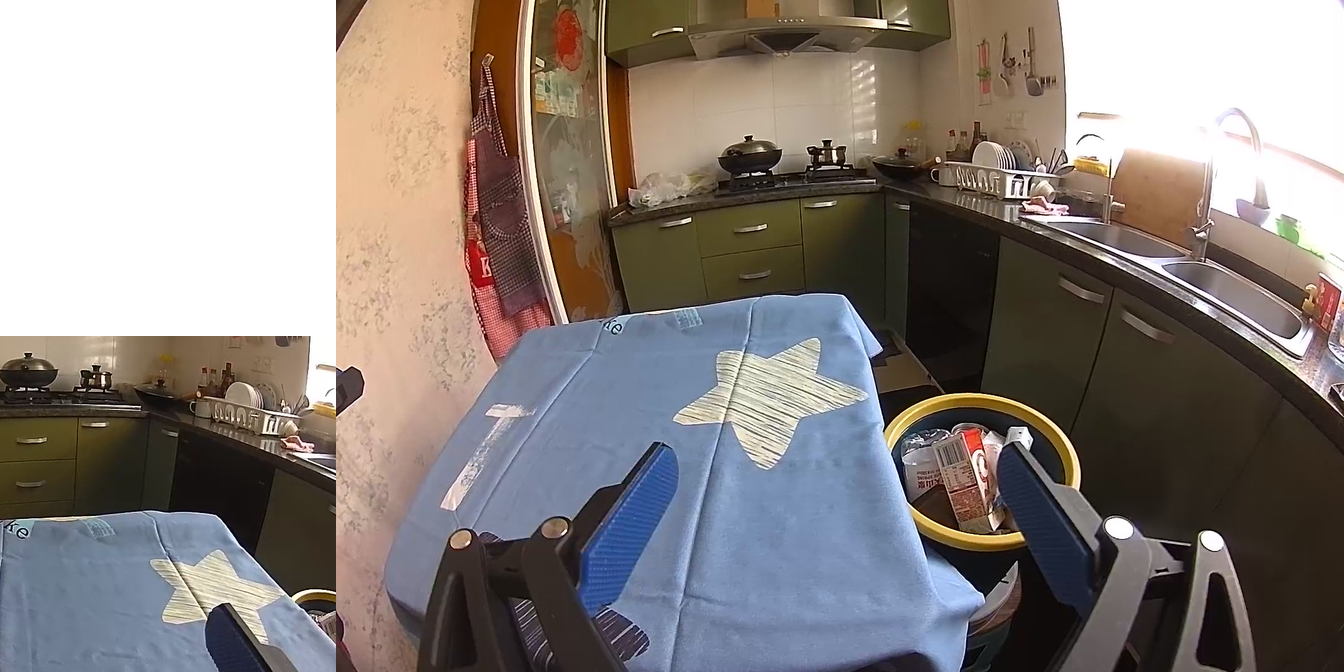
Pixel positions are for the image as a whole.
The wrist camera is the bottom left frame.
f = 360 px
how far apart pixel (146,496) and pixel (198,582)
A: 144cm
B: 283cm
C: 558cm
A
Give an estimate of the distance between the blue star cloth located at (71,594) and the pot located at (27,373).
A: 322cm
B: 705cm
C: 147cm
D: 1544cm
C
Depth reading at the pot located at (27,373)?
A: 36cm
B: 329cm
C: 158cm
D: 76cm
C
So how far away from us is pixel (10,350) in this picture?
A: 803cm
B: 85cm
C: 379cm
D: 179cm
D
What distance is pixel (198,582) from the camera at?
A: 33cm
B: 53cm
B
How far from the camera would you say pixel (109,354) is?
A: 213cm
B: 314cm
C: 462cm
A
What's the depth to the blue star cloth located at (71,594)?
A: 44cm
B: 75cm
A
